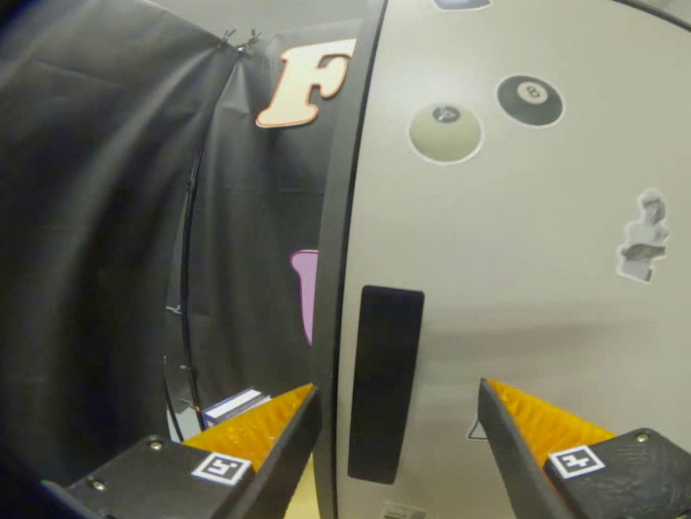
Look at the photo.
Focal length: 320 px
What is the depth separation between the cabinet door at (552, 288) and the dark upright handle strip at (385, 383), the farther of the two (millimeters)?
27 millimetres
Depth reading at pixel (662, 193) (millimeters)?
112 millimetres
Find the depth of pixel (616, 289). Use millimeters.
125 millimetres
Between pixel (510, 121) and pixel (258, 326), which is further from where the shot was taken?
Pixel (258, 326)
